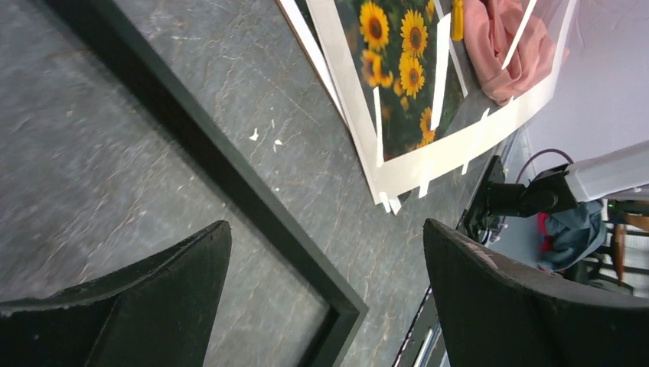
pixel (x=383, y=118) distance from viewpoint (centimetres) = 40.5
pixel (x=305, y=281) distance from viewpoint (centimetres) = 32.4
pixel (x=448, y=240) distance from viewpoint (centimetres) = 11.6
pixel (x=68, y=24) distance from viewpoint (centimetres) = 19.1
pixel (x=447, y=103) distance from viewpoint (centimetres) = 52.2
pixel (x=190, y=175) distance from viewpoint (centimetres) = 24.3
